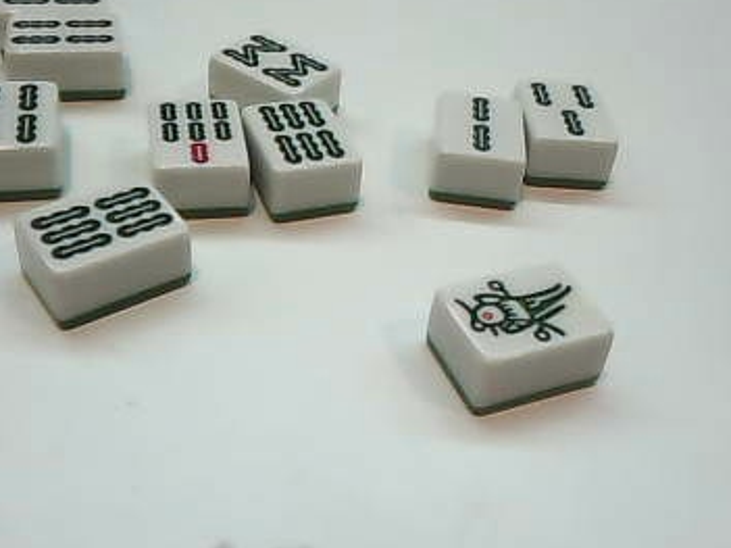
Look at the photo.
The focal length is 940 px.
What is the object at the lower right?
a mahjong tile

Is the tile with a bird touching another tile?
no

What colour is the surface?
white

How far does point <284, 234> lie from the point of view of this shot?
31.8 cm

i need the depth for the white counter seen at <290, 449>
25.2 cm

